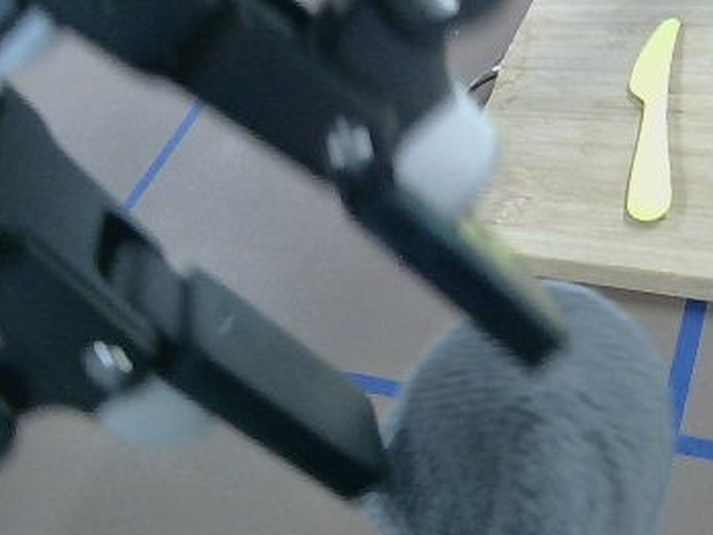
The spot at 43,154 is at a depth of thirteen centimetres.
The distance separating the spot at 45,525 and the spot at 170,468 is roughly seven centimetres.
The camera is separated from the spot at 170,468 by fifty centimetres.
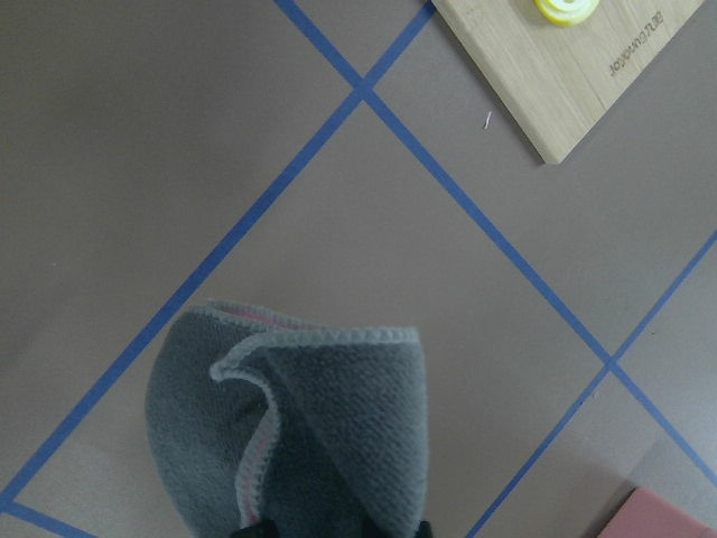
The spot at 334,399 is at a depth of fifteen centimetres.
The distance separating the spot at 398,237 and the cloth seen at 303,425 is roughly twenty-eight centimetres.
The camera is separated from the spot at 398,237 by forty-two centimetres.
